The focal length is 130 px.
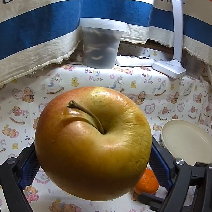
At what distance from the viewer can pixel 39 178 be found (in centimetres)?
17.7

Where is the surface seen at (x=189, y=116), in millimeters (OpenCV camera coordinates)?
(290, 41, 380)

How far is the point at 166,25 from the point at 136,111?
0.382 m

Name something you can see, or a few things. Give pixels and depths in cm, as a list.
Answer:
- apple (92, 143): 6.4 cm

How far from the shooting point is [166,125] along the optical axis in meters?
0.328

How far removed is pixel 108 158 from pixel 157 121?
33.7 centimetres

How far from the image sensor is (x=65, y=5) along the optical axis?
0.161m

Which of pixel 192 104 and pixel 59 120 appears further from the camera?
pixel 192 104

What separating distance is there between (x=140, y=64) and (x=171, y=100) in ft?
0.457

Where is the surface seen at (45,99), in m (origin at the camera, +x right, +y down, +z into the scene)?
(-0.129, -0.013, 0.254)

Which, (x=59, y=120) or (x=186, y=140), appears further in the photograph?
(x=186, y=140)

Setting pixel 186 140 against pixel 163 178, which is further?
pixel 186 140

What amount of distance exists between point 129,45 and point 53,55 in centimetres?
25.1

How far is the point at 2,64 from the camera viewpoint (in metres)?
0.159

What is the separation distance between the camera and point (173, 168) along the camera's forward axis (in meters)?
0.068

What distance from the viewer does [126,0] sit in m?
0.228

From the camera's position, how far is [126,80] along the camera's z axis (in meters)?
0.282

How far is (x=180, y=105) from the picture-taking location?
14.73 inches
